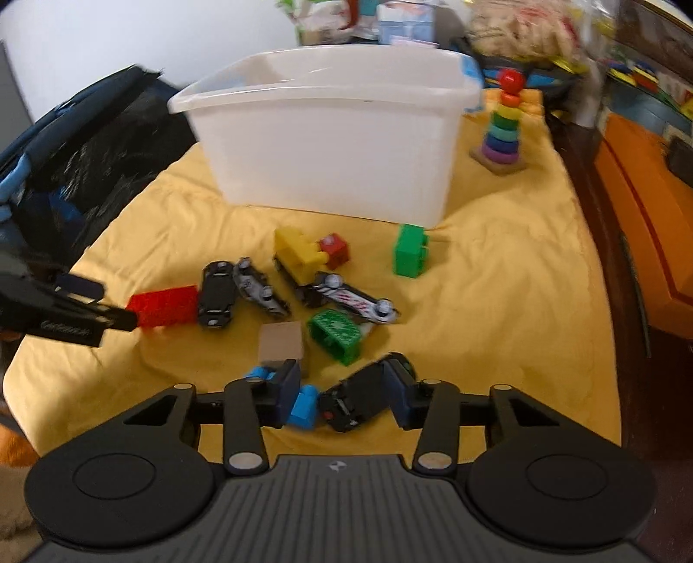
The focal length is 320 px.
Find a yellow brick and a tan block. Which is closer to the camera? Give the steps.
Yellow brick: at (299, 253), depth: about 24.2 cm
Tan block: at (282, 340), depth: about 21.1 cm
Compare the depths: 21.1 < 24.2
Closer to the camera: tan block
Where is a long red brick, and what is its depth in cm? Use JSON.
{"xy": [163, 305], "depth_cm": 23.9}
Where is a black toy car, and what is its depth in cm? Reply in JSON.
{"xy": [360, 396], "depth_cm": 19.5}
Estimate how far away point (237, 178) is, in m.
0.307
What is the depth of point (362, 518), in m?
0.043
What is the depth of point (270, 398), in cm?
9.3
